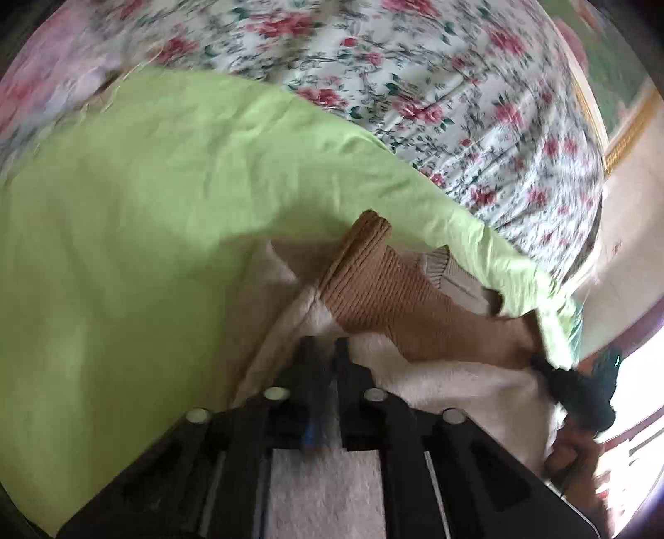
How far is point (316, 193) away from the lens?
0.613 feet

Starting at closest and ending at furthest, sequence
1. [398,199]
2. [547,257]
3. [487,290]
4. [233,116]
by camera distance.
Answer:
[233,116] < [398,199] < [487,290] < [547,257]

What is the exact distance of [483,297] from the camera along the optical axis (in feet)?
0.94

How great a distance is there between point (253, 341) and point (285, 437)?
61 mm

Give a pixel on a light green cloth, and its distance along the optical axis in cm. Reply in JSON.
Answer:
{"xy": [145, 207], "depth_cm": 11.3}

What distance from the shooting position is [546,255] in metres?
0.45

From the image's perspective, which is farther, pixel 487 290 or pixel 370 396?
pixel 487 290

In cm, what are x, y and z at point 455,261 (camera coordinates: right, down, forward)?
(13.5, -1.8, 25.3)

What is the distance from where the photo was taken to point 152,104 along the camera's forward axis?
0.402 ft

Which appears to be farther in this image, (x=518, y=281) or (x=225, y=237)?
(x=518, y=281)

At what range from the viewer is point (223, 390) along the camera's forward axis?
0.11 metres

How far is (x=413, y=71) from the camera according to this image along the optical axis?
16.6 centimetres

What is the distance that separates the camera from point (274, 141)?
17.7 centimetres

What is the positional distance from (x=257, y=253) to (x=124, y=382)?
103 mm

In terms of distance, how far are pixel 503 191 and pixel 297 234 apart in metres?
0.32

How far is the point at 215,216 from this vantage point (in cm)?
13.7

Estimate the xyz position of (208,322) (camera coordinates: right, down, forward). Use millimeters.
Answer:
(-61, 22, 120)

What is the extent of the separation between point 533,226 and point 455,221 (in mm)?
244
